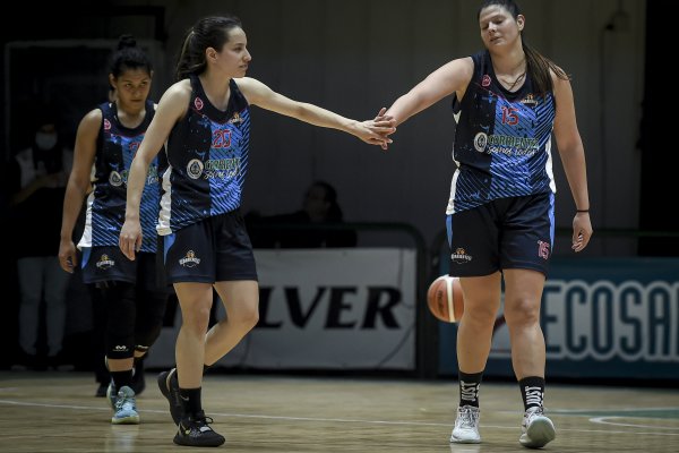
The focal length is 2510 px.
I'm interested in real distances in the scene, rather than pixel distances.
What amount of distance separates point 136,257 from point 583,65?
30.3ft

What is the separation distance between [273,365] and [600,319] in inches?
122

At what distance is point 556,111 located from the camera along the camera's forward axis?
40.5 ft

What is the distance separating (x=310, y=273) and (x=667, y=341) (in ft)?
10.8

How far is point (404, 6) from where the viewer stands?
2420 centimetres

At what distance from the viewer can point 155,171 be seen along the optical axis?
49.3ft

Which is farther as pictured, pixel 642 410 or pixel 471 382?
pixel 642 410

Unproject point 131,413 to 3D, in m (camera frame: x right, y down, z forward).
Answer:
(-1.15, 1.04, 13.89)

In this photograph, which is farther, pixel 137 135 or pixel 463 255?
pixel 137 135

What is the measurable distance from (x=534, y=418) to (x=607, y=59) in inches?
478

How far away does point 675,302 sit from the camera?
19.9 meters

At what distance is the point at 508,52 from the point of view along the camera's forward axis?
477 inches

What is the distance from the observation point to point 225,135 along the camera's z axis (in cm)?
1206

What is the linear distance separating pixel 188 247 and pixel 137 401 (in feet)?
17.0

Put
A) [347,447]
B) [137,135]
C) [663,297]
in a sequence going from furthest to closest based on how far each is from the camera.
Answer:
1. [663,297]
2. [137,135]
3. [347,447]

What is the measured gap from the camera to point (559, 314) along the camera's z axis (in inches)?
801

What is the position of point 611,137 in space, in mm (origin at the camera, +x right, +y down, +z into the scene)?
(2563, -837, 23634)

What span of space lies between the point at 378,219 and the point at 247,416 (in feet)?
31.2

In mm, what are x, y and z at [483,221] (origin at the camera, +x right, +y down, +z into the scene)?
(695, -25, 12082)

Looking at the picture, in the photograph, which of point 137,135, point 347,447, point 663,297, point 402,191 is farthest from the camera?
point 402,191

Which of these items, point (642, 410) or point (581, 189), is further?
point (642, 410)

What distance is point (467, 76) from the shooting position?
12.1 meters

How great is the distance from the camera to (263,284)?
856 inches
